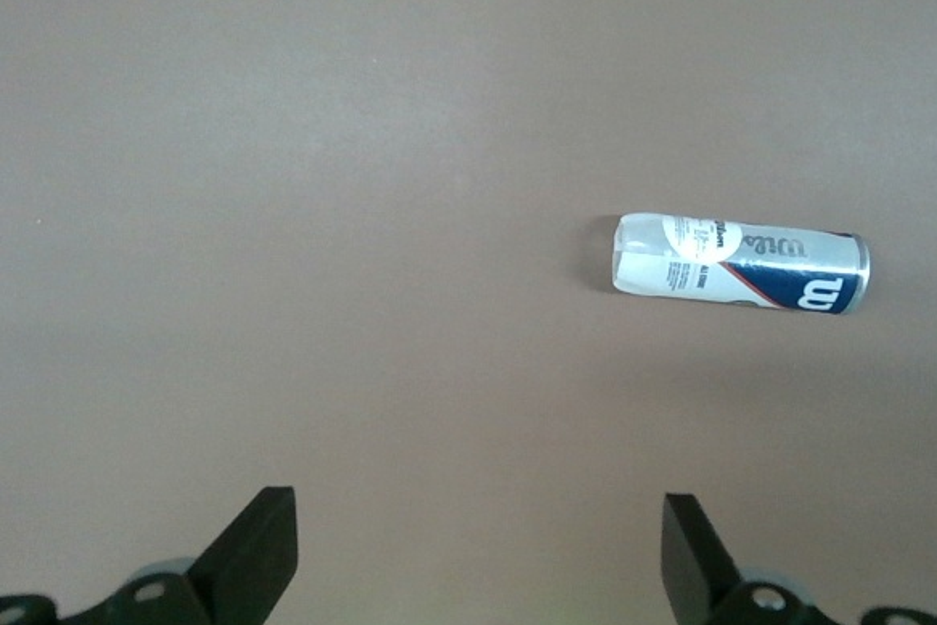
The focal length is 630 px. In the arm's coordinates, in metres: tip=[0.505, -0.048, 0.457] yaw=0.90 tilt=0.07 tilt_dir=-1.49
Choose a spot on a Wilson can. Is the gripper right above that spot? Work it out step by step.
Wilson can: at (712, 261)
Spot straight below the gripper: (531, 293)
Offset right in the image ≈ 0.159 m
Offset up in the image ≈ 0.037 m
Image right, in the arm's axes = (cos(yaw), sin(yaw)) = (cos(0.90), sin(0.90)) = (0.622, 0.783)
Image up, in the arm's axes = (-sin(yaw), cos(yaw)) = (-0.783, 0.622)
Move = offset right × image right + offset up × image up = 0.159 × (0.622, 0.783) + 0.037 × (-0.783, 0.622) = (0.070, 0.148) m
New position = tip + move = (0.505, -0.048) + (0.070, 0.148) = (0.575, 0.100) m
Distance to move = √(0.070² + 0.148²) = 0.164 m
Lined up (within 0.02 m)? 0.164 ≥ 0.02, so no
